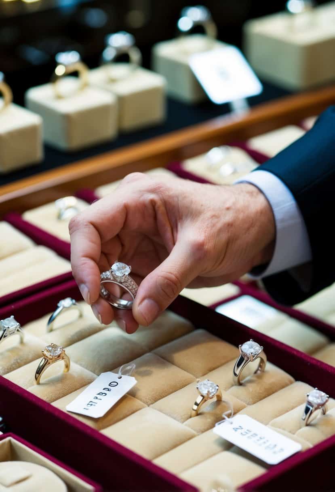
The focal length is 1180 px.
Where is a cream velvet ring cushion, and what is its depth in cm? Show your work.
Pixel: (150, 432)
Edges: (102, 431), (196, 434)
Apparent span = √((196 - 102)² + (434 - 431)²) = 94 px
Actual span ≈ 4.5 cm
Depth = focal length · actual span / apparent span = 1180 · 4.5 / 94 = 56.5 cm
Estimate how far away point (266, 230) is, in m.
0.669
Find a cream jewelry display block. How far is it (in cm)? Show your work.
Pixel: (74, 115)
Edges: (25, 104), (116, 125)
Apparent span = √((116 - 25)² + (125 - 104)²) = 93 px
Actual span ≈ 6.6 cm
Depth = focal length · actual span / apparent span = 1180 · 6.6 / 93 = 83.7 cm
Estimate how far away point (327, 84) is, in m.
0.968
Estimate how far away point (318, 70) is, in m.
0.956
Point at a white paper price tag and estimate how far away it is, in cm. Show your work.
Pixel: (257, 439)
Edges: (220, 424), (294, 453)
Apparent span = √((294 - 220)² + (453 - 424)²) = 79 px
Actual span ≈ 3.8 cm
Depth = focal length · actual span / apparent span = 1180 · 3.8 / 79 = 56.8 cm
